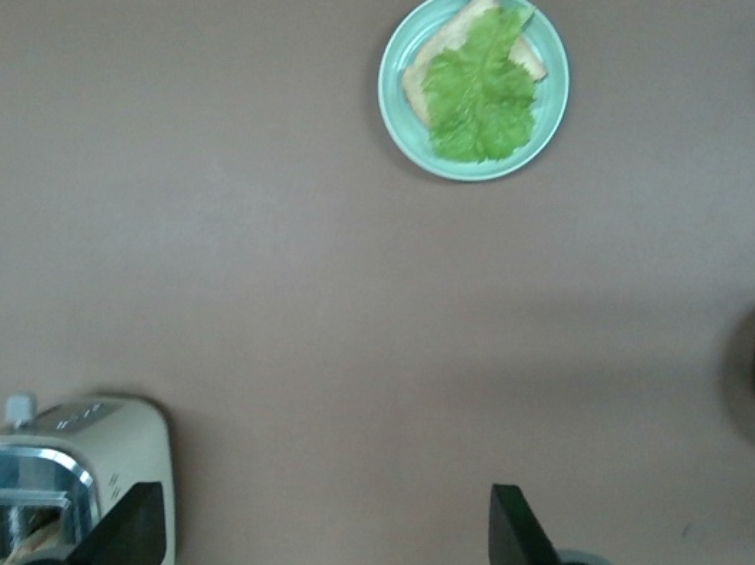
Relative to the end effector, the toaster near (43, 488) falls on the left.
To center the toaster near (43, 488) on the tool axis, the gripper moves 27.3 centimetres left and 12.6 centimetres down.
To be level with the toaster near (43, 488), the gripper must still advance 31.3 centimetres.
